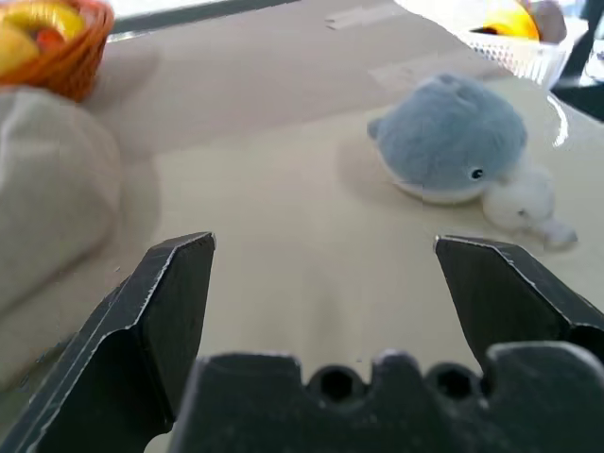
### The spot at (560, 294) or the spot at (107, 205): which one is farther away from the camera?
spot at (107, 205)

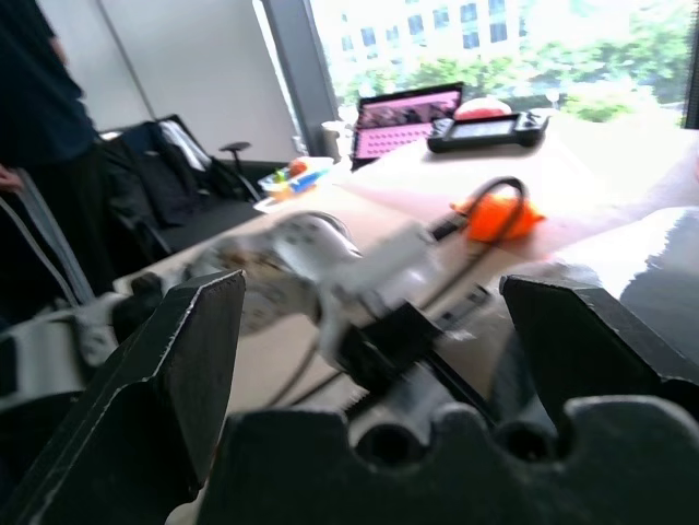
### The spot at (644, 441) or the spot at (339, 236): which one is farther away from the camera?
spot at (339, 236)

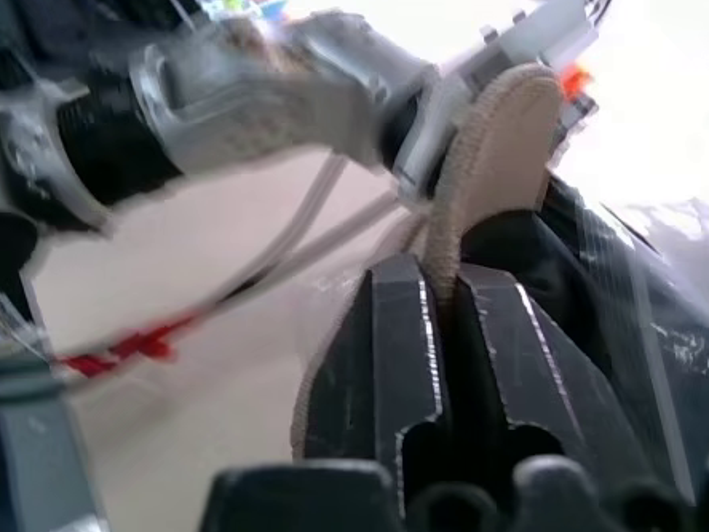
### The spot at (695, 518) or the spot at (206, 127): which one is farther away from the camera?
spot at (206, 127)

